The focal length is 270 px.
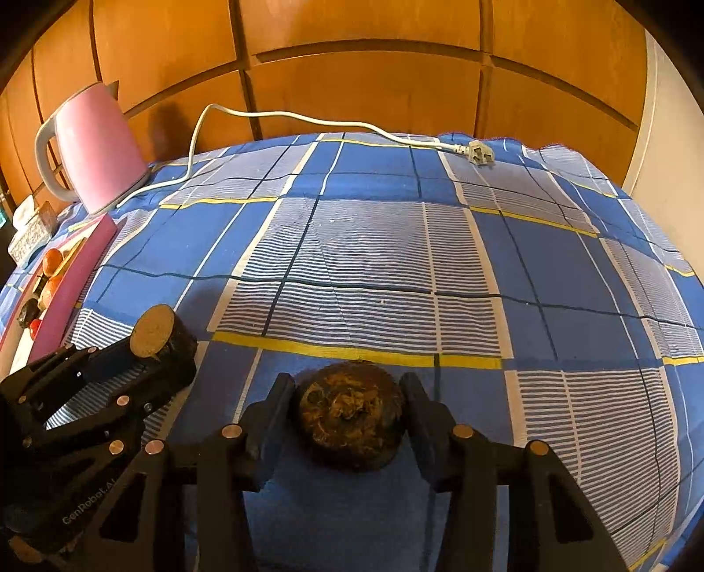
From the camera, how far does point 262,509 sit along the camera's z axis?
8.5 centimetres

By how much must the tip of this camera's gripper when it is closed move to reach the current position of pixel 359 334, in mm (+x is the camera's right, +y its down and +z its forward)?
(6, -22, 13)

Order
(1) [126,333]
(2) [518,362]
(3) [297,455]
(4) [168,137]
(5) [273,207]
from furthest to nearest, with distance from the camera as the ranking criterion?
(4) [168,137]
(5) [273,207]
(1) [126,333]
(2) [518,362]
(3) [297,455]

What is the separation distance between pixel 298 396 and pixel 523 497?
8.9 cm

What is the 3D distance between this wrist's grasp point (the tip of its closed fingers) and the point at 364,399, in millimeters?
37

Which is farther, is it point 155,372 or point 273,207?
point 273,207

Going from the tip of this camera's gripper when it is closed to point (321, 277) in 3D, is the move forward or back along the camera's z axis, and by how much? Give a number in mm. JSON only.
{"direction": "forward", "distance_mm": 42}

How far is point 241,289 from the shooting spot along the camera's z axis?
16.9 centimetres

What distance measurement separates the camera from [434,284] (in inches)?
6.42

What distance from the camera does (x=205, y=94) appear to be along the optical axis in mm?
322

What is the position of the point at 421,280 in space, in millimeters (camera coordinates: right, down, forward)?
(47, -17, 165)

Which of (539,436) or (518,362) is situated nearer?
(539,436)

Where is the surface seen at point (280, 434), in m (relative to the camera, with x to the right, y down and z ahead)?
(-0.024, 0.046, 0.088)

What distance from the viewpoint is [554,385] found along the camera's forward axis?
111 millimetres

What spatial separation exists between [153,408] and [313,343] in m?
0.09

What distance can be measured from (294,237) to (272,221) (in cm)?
3.4

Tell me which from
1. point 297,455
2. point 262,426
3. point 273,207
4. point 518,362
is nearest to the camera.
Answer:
point 262,426

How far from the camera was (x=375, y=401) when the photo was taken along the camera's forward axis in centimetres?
9.2

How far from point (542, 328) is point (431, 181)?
185 mm

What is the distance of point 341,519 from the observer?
0.08m

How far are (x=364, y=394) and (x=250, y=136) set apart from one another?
48.9 cm

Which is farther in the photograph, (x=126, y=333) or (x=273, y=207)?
(x=273, y=207)

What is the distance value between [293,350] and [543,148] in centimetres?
51.7

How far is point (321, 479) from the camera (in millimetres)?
96

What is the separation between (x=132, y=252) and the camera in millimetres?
204

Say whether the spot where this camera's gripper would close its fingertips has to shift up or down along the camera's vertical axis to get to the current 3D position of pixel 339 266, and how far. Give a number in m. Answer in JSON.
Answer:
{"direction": "up", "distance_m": 0.063}

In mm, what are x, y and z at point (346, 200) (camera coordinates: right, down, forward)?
(0, -95, 229)
